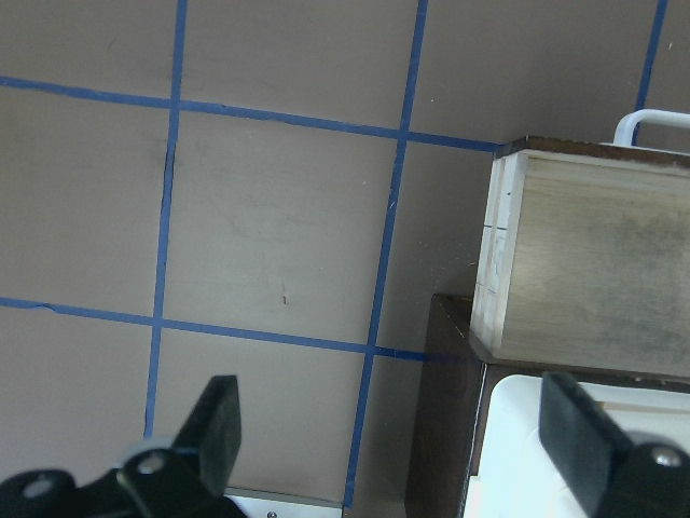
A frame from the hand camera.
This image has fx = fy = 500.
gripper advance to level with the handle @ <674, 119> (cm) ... 24.6
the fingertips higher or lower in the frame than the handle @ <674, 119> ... lower
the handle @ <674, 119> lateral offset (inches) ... right: 8.8
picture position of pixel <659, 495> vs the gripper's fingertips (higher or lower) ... lower
